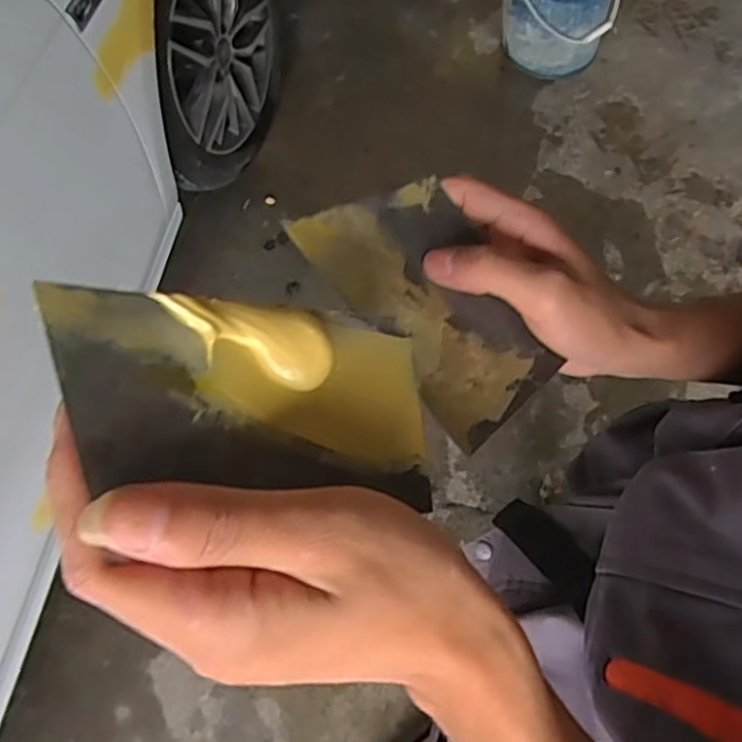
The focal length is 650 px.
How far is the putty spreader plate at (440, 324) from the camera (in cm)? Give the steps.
Endpoints: (288, 220), (476, 451)
Real size ≈ 14.0 cm
Size in pixels = sqrt((476 - 288)^2 + (451 - 220)^2) = 298 px
Distance from the camera = focal length * real size / size in pixels = 650 * 14.0 / 298 = 30.5 cm
